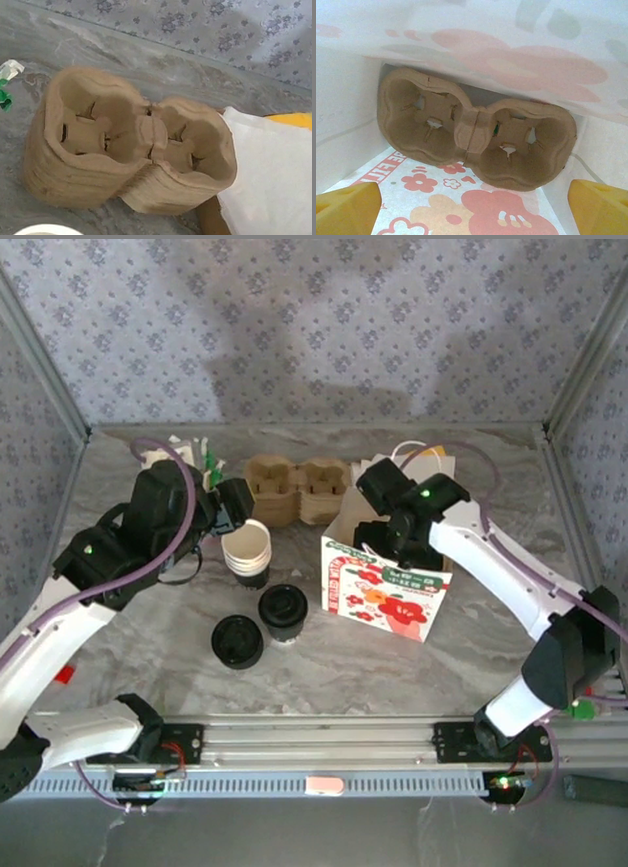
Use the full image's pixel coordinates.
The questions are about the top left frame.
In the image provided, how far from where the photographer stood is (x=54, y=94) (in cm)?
33.8

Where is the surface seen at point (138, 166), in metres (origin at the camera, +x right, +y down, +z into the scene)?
(-0.017, 0.046, 0.348)

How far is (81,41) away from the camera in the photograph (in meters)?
0.596

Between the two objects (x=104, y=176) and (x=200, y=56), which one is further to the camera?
(x=200, y=56)

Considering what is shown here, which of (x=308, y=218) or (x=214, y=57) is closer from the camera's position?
(x=308, y=218)

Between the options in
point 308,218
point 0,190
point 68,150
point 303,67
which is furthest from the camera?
point 303,67

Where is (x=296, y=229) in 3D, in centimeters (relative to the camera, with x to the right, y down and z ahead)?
(19.4, 15.5, 51.0)

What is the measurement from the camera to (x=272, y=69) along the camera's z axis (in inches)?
30.43

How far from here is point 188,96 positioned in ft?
2.071

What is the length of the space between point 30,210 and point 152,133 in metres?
0.173

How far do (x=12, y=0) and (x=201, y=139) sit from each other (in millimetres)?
367

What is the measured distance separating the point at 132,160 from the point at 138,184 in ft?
0.160

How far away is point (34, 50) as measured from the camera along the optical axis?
1.796ft

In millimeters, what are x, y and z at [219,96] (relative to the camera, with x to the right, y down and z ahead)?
(110, -35, 667)

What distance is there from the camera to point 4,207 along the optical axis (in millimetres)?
408

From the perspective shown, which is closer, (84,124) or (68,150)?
(68,150)

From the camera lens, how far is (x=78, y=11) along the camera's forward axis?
632 mm

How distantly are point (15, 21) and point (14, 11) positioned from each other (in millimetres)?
22

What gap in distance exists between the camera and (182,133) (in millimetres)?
439

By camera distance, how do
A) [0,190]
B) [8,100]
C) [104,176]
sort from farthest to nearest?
[0,190] > [104,176] > [8,100]

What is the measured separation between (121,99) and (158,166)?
0.259 ft

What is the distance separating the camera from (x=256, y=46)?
0.718m

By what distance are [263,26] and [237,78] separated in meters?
0.100
